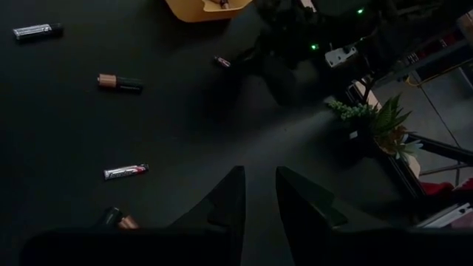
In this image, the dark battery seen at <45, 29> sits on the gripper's left.
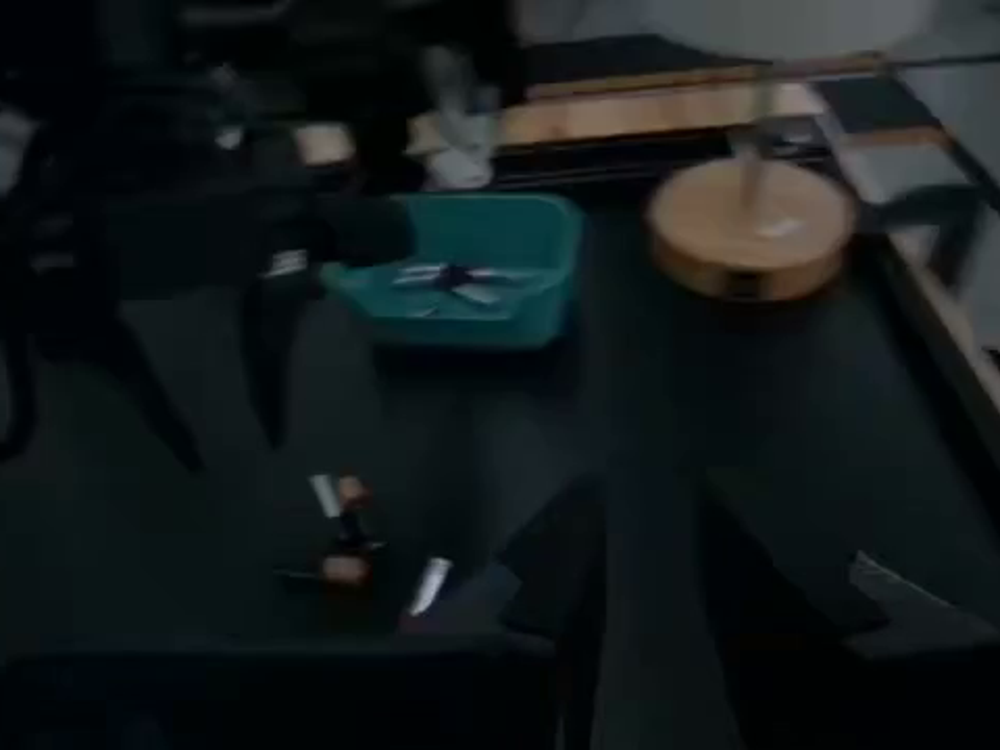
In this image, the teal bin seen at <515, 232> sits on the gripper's left.
